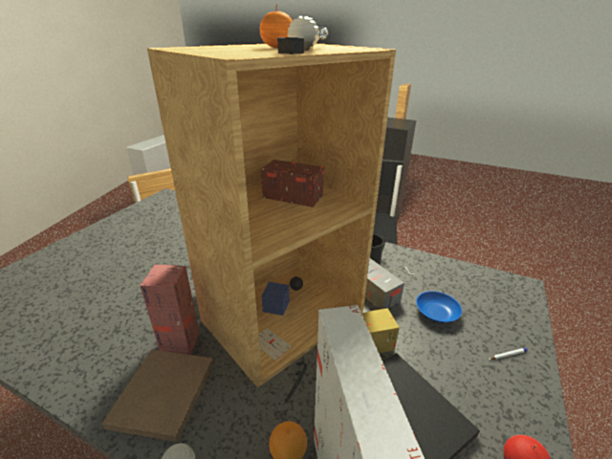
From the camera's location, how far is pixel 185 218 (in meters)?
0.730

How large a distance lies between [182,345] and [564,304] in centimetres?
253.7

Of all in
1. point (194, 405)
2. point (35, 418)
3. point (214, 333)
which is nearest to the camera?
point (194, 405)

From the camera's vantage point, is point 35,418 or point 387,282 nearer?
point 387,282

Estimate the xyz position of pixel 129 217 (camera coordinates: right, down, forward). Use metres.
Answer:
(-0.699, -0.047, 1.380)

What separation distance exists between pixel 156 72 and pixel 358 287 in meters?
0.648

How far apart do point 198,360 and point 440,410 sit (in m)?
0.516

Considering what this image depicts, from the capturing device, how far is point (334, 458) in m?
0.462

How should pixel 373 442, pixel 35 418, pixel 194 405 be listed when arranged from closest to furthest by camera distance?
1. pixel 373 442
2. pixel 194 405
3. pixel 35 418

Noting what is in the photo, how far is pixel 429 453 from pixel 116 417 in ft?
1.913

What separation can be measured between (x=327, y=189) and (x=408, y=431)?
0.588 metres

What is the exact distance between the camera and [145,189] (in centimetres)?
202.3

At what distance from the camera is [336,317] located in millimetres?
471

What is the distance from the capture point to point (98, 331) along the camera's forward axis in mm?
874

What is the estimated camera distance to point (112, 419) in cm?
66.1

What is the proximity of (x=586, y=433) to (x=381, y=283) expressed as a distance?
4.881 ft

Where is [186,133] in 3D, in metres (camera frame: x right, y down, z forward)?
(-0.198, -0.160, 0.578)

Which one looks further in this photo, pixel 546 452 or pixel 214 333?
pixel 214 333

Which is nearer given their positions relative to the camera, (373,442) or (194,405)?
(373,442)

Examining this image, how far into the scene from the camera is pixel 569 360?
1934 mm

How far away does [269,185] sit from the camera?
2.564 feet

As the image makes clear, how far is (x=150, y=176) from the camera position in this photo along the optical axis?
6.579 ft

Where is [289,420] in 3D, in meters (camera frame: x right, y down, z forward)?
(-0.033, 0.374, 0.683)
